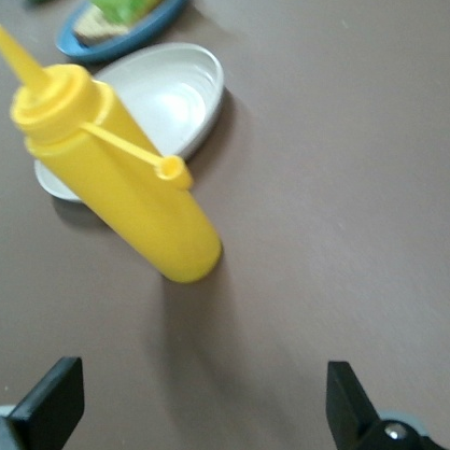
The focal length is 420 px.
Operator: On which side, left or right, of the fingers is the yellow squeeze bottle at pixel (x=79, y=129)?
Robot: left
Operator: camera view, up or down, to get the fingers pointed at the yellow squeeze bottle
Robot: up
Operator: How deep is the yellow squeeze bottle relative to the fingertips, in the gripper's pointing direction, in inches?
Robot: 0.8 in
